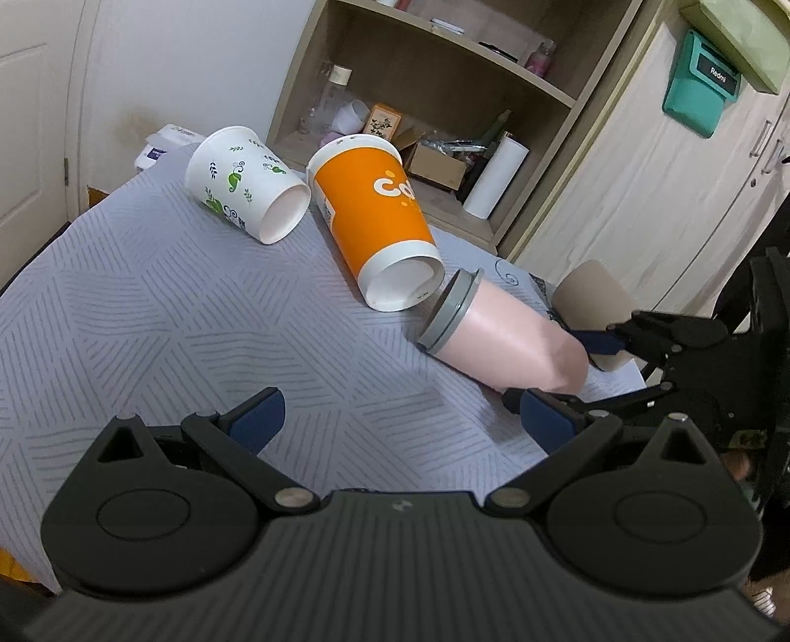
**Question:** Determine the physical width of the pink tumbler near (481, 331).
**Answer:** Roughly 2.5 inches.

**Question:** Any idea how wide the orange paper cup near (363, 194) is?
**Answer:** Roughly 2.8 inches.

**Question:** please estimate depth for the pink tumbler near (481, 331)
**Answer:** Roughly 9.4 inches.

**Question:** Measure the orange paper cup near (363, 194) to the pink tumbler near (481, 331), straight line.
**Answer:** Roughly 5.4 inches.

